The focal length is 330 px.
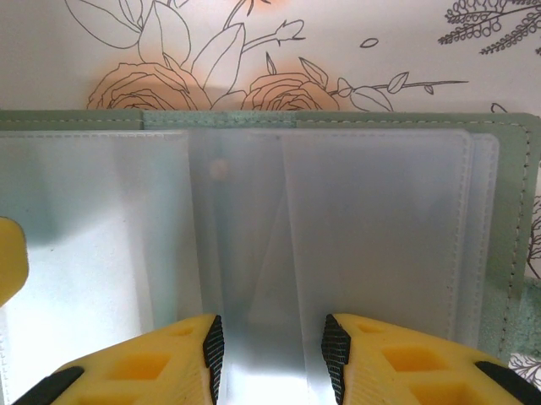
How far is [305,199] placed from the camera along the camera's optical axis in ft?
0.269

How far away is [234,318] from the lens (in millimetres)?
92

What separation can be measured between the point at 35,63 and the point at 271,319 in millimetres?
102

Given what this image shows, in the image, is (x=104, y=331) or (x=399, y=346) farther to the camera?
(x=104, y=331)

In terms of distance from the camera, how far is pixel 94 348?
0.101m

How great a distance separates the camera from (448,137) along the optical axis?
75mm

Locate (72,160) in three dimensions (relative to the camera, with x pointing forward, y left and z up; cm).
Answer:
(9.0, 5.6, 1.2)

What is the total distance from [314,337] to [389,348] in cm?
2.6

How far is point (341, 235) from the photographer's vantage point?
0.272ft

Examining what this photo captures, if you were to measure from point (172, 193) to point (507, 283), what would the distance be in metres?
0.090

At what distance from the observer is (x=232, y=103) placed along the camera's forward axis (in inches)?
3.55

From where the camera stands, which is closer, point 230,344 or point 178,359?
point 178,359

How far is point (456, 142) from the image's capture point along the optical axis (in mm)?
75

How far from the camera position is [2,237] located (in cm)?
6.8

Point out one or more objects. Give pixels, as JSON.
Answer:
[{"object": "clear sleeves", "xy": [372, 228]}]

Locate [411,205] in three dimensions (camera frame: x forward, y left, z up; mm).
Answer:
(79, -33, -1)

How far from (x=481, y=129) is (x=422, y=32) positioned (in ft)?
0.092
